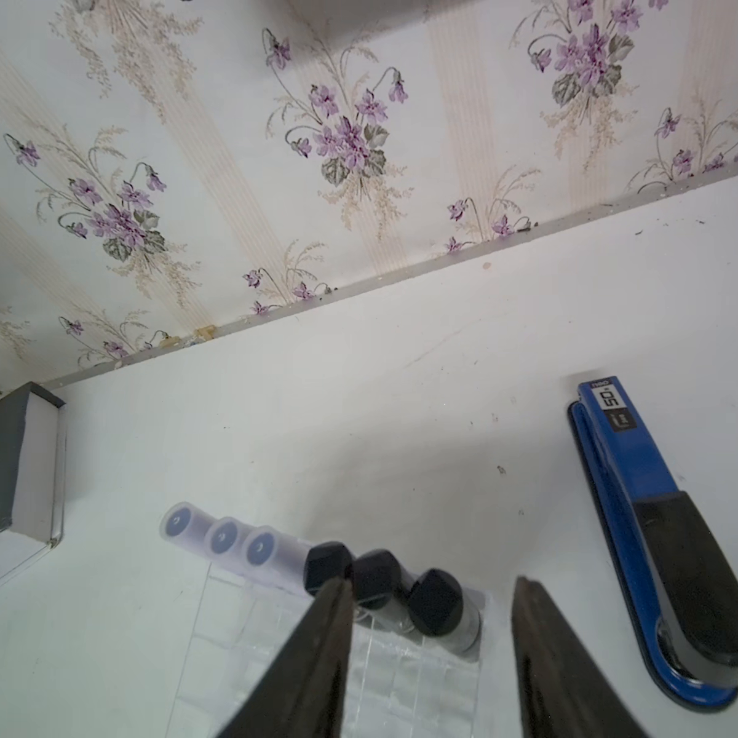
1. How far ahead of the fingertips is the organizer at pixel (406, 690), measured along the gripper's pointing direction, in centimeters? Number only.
6.1
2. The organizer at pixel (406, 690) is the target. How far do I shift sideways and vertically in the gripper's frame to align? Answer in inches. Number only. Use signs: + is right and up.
(-0.4, -6.0)
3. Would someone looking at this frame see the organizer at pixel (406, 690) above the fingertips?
no
